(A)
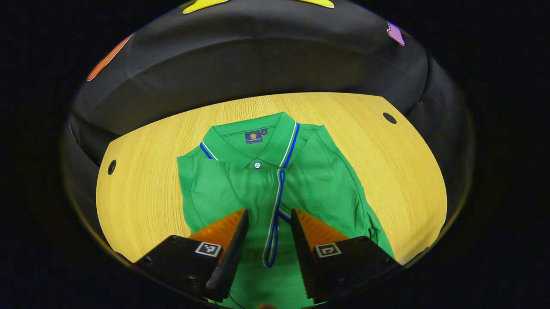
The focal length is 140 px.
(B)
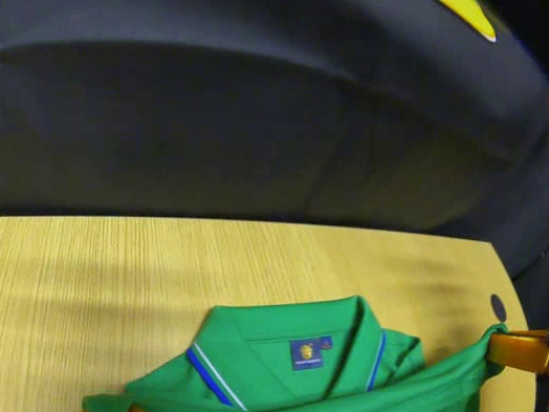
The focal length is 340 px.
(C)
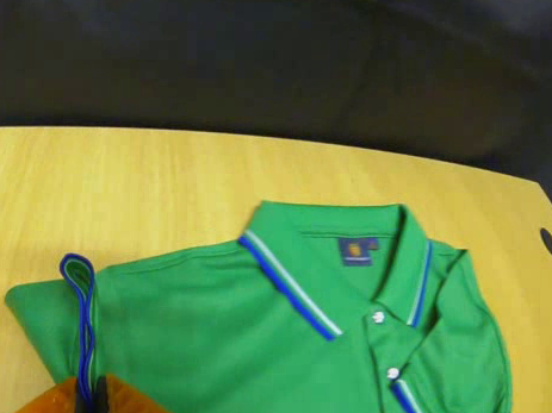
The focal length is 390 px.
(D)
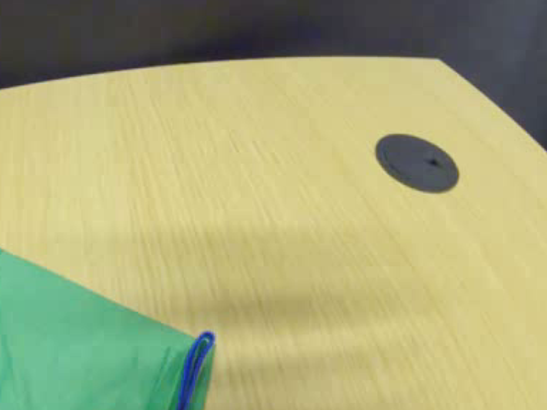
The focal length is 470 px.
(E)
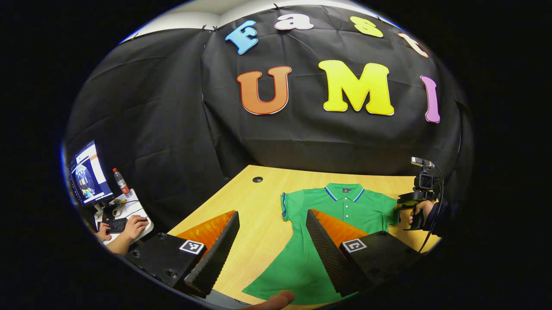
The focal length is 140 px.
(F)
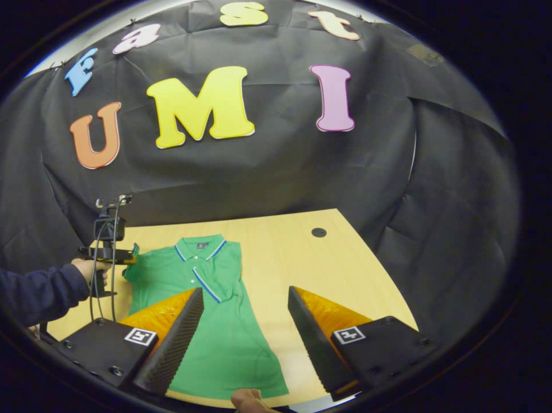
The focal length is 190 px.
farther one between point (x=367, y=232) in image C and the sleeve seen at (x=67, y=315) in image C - Point (x=367, y=232) in image C
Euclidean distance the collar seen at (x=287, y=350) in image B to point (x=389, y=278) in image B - 157 mm
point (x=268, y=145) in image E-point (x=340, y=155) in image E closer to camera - Point (x=340, y=155) in image E
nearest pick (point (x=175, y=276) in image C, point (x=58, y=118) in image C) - Point (x=175, y=276) in image C
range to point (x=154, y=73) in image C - 317 mm
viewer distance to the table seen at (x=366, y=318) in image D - 186 mm
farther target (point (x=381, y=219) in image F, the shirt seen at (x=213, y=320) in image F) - Point (x=381, y=219) in image F
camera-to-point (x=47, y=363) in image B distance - 145 mm
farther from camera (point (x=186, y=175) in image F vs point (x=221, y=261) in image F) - Point (x=186, y=175) in image F
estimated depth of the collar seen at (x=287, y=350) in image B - 225 mm
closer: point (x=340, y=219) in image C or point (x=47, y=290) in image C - Point (x=47, y=290) in image C
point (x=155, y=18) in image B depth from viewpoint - 170 mm
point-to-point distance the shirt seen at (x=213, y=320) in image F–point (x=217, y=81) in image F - 792 mm
